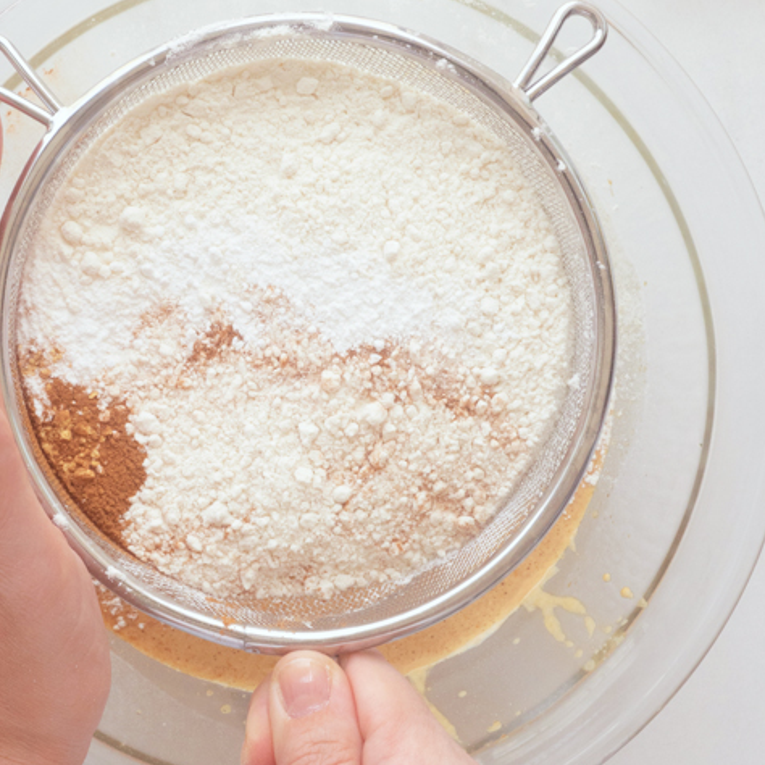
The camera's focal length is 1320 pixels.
The width across the stainless steel sieve at [535, 168] works out to 17.3 cm.
The distance of the stainless steel sieve at [535, 168] from the sieve metal rim at [228, 36] is about 9.1 cm.
